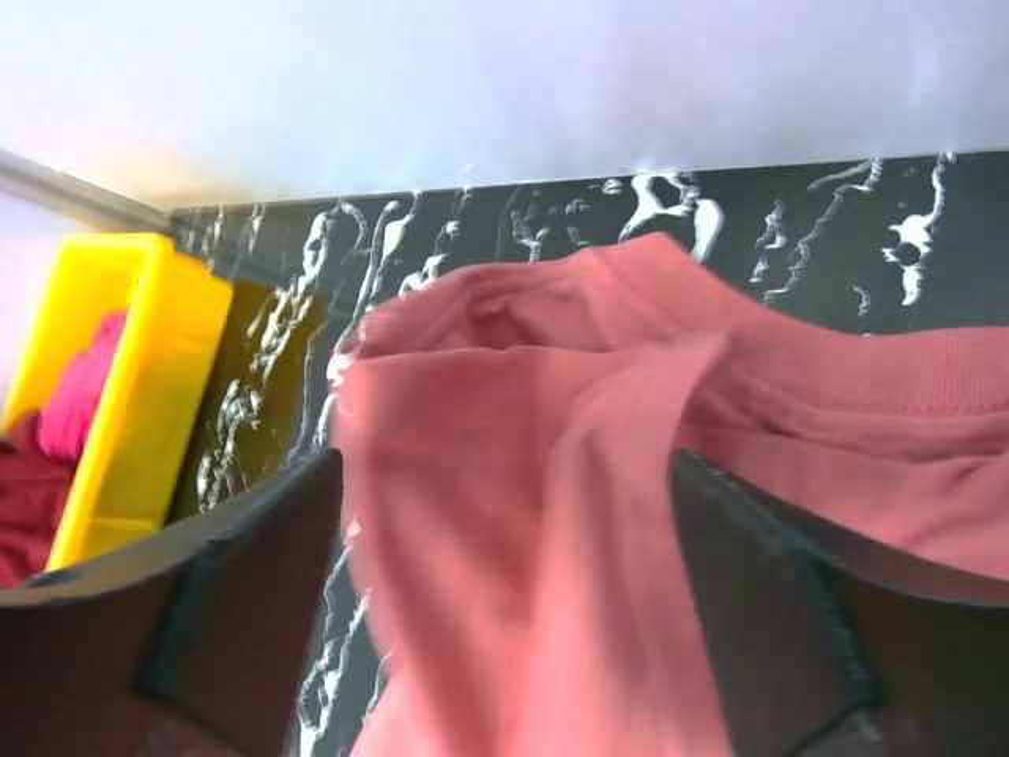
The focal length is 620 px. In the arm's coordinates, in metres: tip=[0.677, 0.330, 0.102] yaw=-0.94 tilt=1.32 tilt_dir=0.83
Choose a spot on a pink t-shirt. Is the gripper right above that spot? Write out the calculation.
Pink t-shirt: pixel (521, 401)
Going straight down, the gripper lands at: (594, 493)
Offset right in the image ≈ -0.025 m
Offset up in the image ≈ 0.034 m
Image right, in the arm's axes = (cos(yaw), sin(yaw)) = (cos(-0.94), sin(-0.94)) = (0.590, -0.808)
Image up, in the arm's axes = (-sin(yaw), cos(yaw)) = (0.808, 0.590)
Move = offset right * image right + offset up * image up = -0.025 * (0.590, -0.808) + 0.034 * (0.808, 0.590) = (0.013, 0.040) m
New position = tip + move = (0.677, 0.330) + (0.013, 0.040) = (0.690, 0.370) m
Length of the move = sqrt(0.013^2 + 0.040^2) = 0.042 m
Lined up (within 0.02 m)? 0.042 >= 0.02, so no
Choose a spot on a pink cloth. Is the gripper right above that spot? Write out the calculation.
Pink cloth: pixel (68, 417)
Going straight down, the gripper lands at: (594, 493)
Offset right in the image ≈ -0.420 m
Offset up in the image ≈ 0.108 m
Image right, in the arm's axes = (cos(yaw), sin(yaw)) = (cos(-0.94), sin(-0.94)) = (0.590, -0.808)
Image up, in the arm's axes = (-sin(yaw), cos(yaw)) = (0.808, 0.590)
Move = offset right * image right + offset up * image up = -0.420 * (0.590, -0.808) + 0.108 * (0.808, 0.590) = (-0.161, 0.403) m
New position = tip + move = (0.677, 0.330) + (-0.161, 0.403) = (0.516, 0.733) m
Length of the move = sqrt((-0.161)^2 + 0.403^2) = 0.434 m
Lined up (within 0.02 m)? 0.434 >= 0.02, so no
